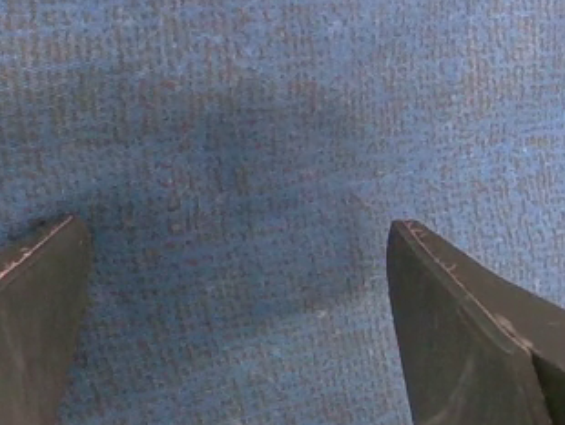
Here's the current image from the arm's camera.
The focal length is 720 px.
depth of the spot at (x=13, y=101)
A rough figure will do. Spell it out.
One hundred thirty-five millimetres
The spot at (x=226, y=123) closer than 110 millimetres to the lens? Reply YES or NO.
NO
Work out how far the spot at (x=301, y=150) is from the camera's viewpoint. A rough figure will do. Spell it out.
One hundred sixty-two millimetres
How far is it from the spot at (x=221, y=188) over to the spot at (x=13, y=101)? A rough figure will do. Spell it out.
Forty-seven millimetres
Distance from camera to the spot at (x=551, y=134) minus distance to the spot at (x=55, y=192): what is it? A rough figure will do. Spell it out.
Forty-nine millimetres
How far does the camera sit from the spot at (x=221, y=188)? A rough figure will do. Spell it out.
One hundred fifty-six millimetres
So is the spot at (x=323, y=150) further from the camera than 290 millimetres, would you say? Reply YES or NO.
NO
